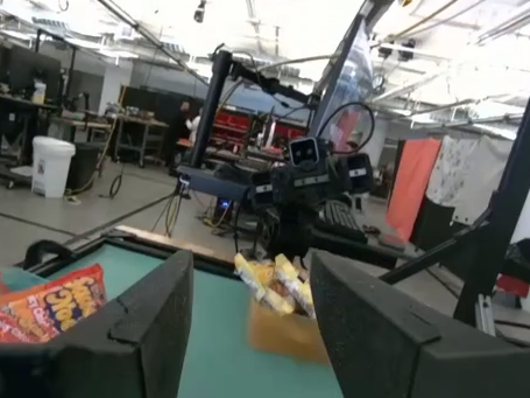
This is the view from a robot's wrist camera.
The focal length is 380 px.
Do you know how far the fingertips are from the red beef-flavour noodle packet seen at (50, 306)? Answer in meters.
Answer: Around 0.325 meters.
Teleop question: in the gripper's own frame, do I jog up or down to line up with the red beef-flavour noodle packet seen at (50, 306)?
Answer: Down.
